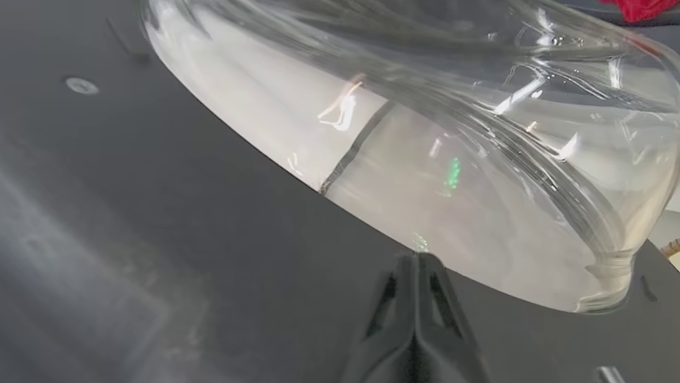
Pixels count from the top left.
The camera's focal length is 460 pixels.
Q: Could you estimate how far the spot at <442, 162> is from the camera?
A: Estimated at 16 centimeters.
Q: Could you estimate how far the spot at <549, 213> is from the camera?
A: Estimated at 16 centimeters.
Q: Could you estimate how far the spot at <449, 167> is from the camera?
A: Estimated at 16 centimeters.
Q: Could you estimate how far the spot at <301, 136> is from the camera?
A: Estimated at 16 centimeters.
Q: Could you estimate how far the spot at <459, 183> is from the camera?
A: Estimated at 16 centimeters.
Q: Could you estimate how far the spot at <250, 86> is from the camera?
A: Estimated at 16 centimeters.
